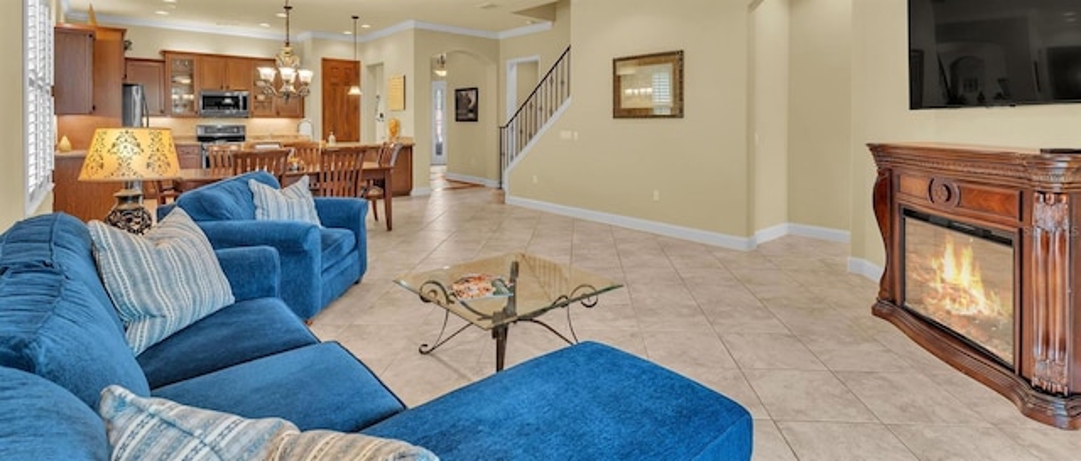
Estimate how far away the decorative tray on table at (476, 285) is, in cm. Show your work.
Opposite edges: (450, 288), (509, 284)
Physical size ≈ 27.8 cm
Size in the image = √((509 - 450)² + (288 - 284)²) = 59 px
Focal length ≈ 630 px
Depth = focal length · physical size / size in the image = 630 · 27.8 / 59 = 296.8 cm
